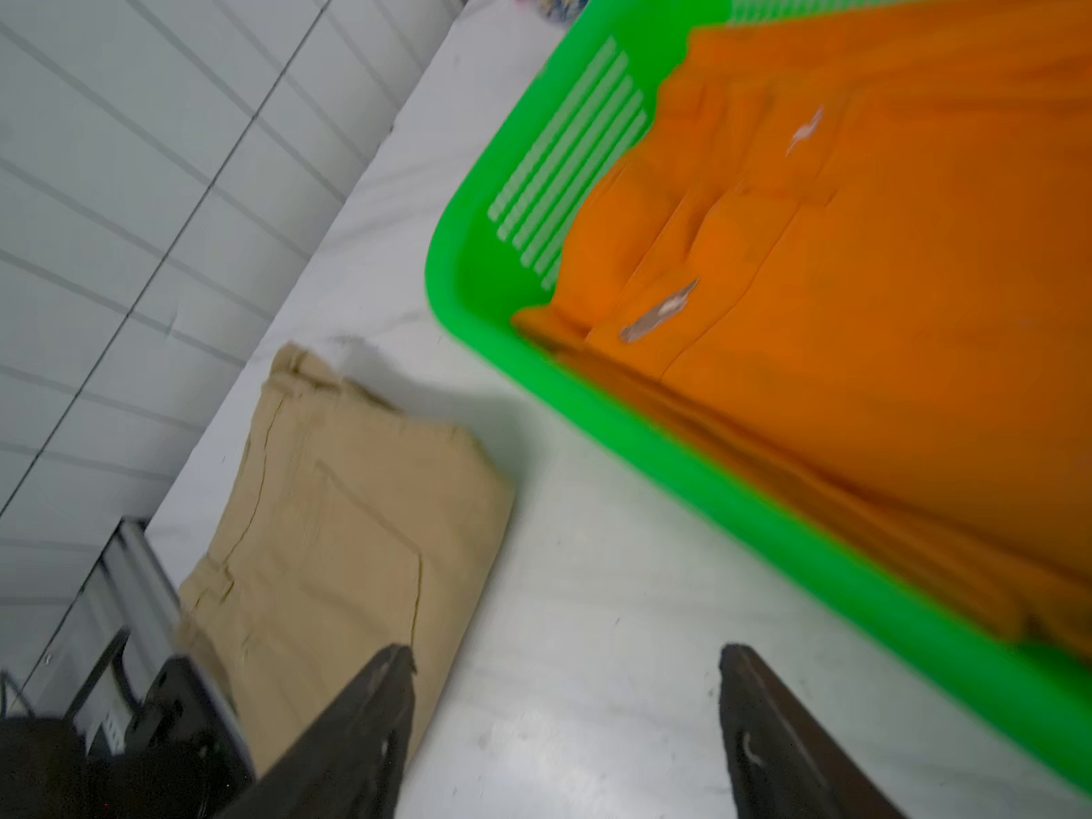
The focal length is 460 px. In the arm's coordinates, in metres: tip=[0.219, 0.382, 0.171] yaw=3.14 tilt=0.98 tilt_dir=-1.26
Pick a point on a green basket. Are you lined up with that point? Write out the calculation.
Green basket: at (1072, 718)
Where the gripper would land if lowered straight down: (707, 659)
Gap right in the picture ≈ 0.097 m
Gap up in the picture ≈ -0.009 m
Picture right, in the arm's axes = (cos(yaw), sin(yaw)) = (cos(3.14), sin(3.14)) = (-1.000, 0.002)
Picture up, in the arm's axes = (-sin(yaw), cos(yaw)) = (-0.002, -1.000)
Move = gap right × picture right + gap up × picture up = 0.097 × (-1.000, 0.002) + (-0.009) × (-0.002, -1.000) = (-0.097, 0.009) m
Target = tip + move = (0.219, 0.382) + (-0.097, 0.009) = (0.122, 0.391) m
Distance to move = √((-0.097)² + 0.009²) = 0.097 m
Lined up (within 0.02 m)? 0.097 ≥ 0.02, so no
